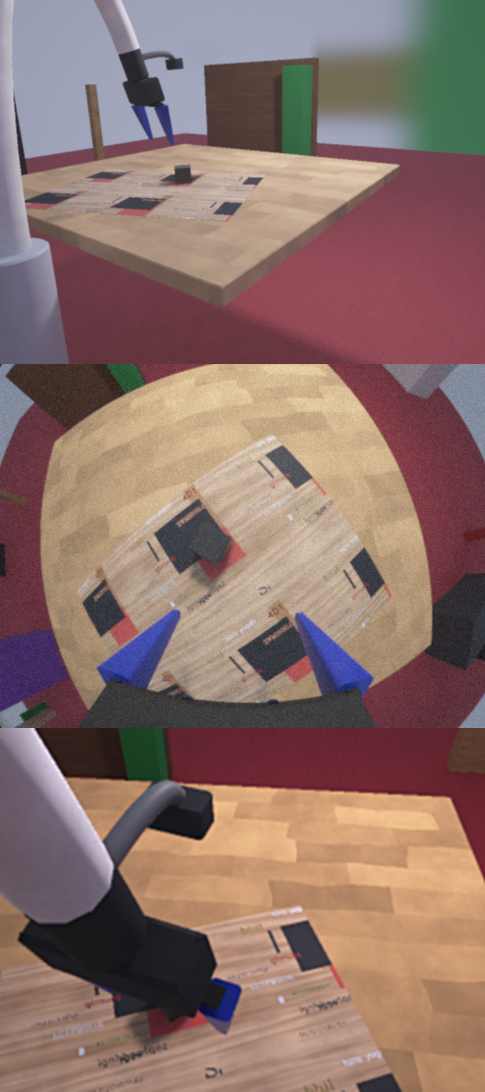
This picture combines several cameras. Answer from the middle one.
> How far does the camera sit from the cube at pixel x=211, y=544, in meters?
It's 0.23 meters away.
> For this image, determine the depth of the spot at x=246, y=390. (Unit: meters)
Depth: 0.30 meters.
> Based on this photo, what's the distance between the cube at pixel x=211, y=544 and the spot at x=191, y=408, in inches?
Roughly 11 inches in a straight line.
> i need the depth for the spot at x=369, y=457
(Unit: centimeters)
Approximately 28 centimeters.
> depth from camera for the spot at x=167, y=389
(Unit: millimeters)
It's roughly 313 millimeters from the lens.
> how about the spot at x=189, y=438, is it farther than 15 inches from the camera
no
